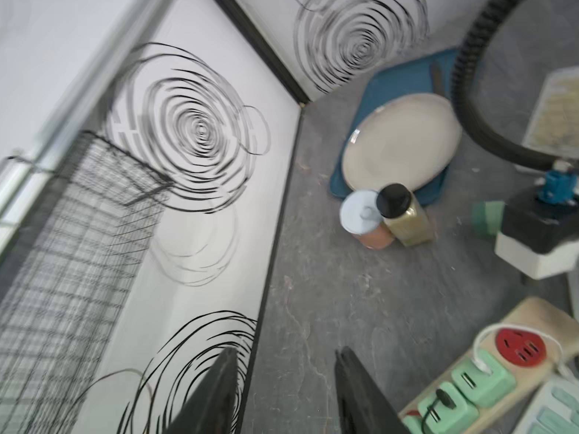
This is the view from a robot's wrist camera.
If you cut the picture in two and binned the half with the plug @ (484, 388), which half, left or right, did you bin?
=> Right
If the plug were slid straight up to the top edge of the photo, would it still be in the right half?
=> Yes
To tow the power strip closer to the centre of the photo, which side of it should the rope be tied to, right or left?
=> Left
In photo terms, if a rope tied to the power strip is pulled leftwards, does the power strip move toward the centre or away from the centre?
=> Toward the centre
